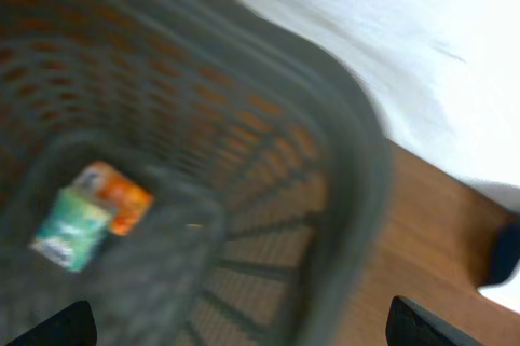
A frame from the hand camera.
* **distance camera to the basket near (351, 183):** 0.181 metres
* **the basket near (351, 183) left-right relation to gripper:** right
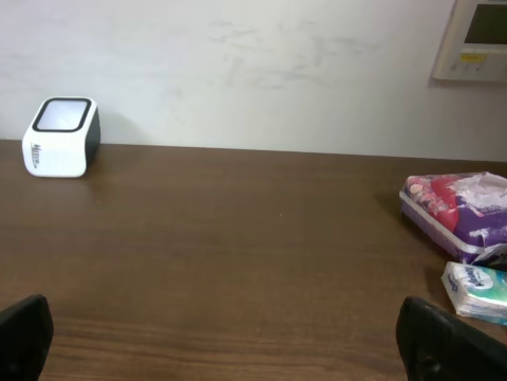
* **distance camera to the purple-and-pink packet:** 0.352 metres
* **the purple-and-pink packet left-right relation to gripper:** right
